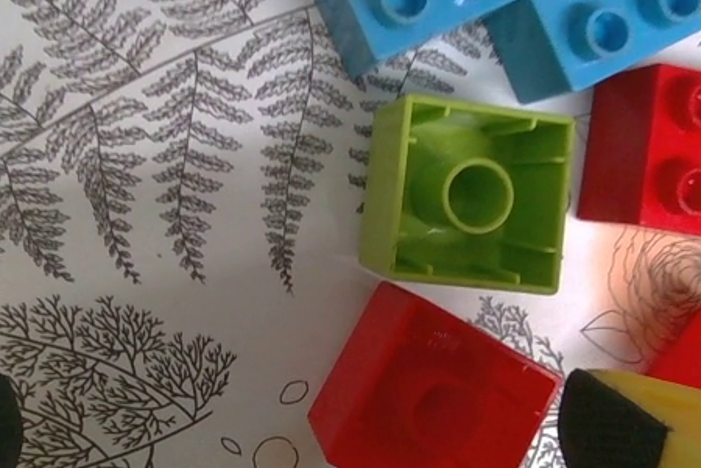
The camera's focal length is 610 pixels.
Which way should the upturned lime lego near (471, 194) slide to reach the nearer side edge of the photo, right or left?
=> right
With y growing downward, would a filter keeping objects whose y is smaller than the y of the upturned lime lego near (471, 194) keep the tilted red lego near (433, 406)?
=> no
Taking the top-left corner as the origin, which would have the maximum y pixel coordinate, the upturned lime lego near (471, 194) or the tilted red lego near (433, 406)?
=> the tilted red lego
